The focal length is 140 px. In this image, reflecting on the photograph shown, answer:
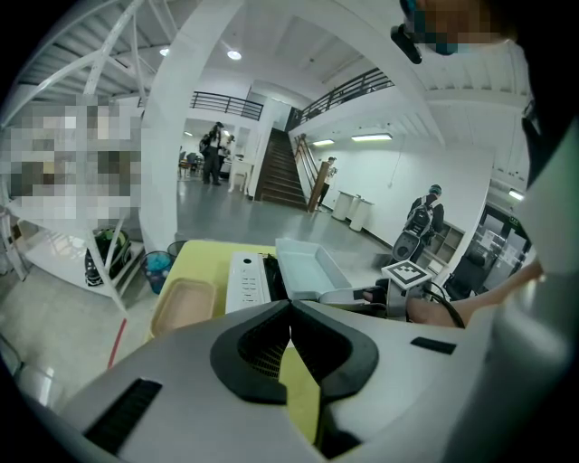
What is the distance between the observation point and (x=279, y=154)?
4.029m

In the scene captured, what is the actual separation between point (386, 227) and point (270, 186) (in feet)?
9.119

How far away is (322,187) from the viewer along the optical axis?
3267 millimetres

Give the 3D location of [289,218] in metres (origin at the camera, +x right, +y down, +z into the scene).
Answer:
(0.028, -0.236, 2.395)

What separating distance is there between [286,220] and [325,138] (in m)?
3.646

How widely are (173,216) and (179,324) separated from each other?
3.498 ft

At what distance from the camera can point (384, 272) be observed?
0.190 meters

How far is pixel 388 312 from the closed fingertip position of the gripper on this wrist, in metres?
0.150

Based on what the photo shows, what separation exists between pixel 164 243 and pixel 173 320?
1006 millimetres

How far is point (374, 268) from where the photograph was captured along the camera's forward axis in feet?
6.671

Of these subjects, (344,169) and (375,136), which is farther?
(344,169)

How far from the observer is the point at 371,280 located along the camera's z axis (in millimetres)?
1725

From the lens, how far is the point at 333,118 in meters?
2.641

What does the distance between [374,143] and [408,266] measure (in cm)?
397.7

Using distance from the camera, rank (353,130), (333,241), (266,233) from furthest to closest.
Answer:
1. (353,130)
2. (333,241)
3. (266,233)

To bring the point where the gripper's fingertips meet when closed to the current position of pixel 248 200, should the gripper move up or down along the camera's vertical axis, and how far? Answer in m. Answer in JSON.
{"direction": "up", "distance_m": 0.706}

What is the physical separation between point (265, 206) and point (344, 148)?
3146 mm

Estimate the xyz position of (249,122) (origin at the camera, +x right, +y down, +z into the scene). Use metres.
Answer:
(-1.584, -4.541, 4.649)

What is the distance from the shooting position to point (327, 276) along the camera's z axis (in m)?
0.369

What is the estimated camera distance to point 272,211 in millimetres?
2492

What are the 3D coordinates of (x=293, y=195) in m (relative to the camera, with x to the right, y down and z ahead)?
(0.151, -0.893, 3.308)

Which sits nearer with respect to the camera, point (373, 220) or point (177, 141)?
point (177, 141)

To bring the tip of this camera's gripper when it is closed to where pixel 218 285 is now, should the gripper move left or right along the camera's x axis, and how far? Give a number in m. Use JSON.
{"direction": "left", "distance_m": 0.198}

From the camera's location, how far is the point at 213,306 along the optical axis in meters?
0.254

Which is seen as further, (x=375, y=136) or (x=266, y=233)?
(x=375, y=136)

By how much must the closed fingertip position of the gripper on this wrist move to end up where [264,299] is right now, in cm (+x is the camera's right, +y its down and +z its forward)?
(-5.6, 8.9, 15.4)

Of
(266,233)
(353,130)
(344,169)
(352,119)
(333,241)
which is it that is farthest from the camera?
(344,169)
